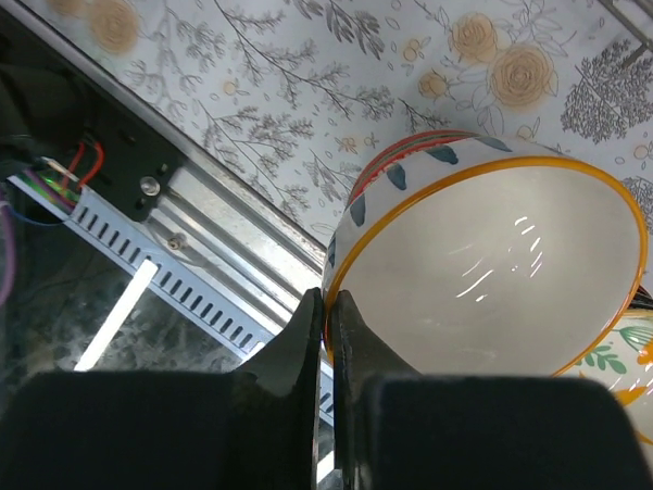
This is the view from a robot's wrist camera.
The image puts the point at (346, 13) at a depth of 28.6 cm.
Of the point at (565, 317) and the point at (137, 101), the lower depth value goes to the point at (565, 317).
Of the two, the point at (425, 38) and the point at (253, 337), the farther is the point at (253, 337).
The camera sees the point at (98, 73) at a depth of 32.2 cm.
The range from the camera to the point at (391, 359) is 8.6 cm.
